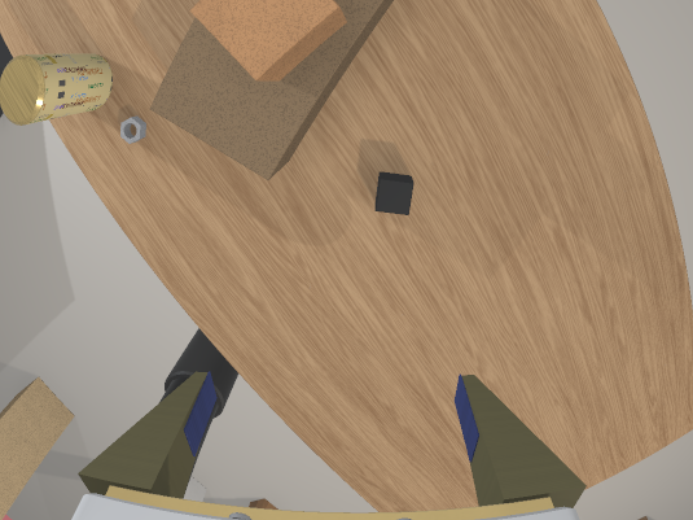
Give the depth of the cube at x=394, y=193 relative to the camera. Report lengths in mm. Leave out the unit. 392
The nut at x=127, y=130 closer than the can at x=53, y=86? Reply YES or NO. NO
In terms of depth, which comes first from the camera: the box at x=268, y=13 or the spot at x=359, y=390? box at x=268, y=13
